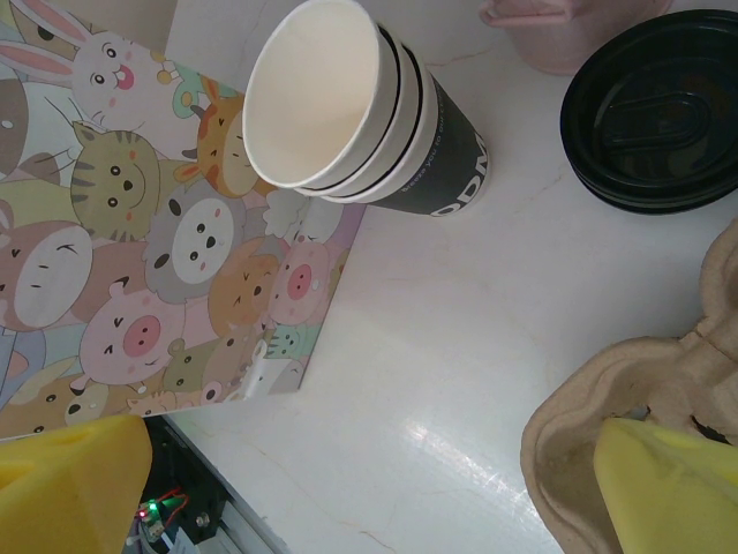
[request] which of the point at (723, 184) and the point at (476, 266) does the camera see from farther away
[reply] point at (476, 266)
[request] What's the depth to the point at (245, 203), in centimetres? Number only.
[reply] 27.2
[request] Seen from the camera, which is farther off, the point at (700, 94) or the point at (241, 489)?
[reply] point at (241, 489)
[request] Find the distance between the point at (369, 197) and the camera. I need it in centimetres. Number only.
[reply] 23.1
